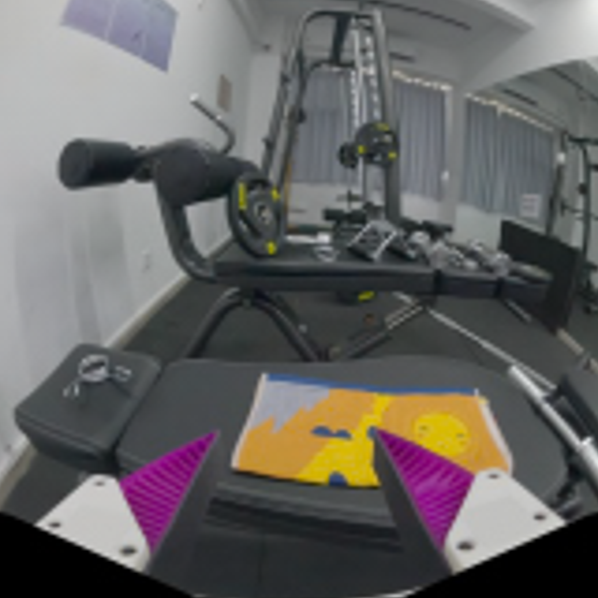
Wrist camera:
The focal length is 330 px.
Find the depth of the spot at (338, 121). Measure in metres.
4.214m

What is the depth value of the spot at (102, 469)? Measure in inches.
13.5in

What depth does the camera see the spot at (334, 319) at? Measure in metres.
1.987m

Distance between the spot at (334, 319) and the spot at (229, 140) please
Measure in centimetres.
130.4cm

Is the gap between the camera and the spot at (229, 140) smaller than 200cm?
Yep

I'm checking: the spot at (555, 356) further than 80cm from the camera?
Yep

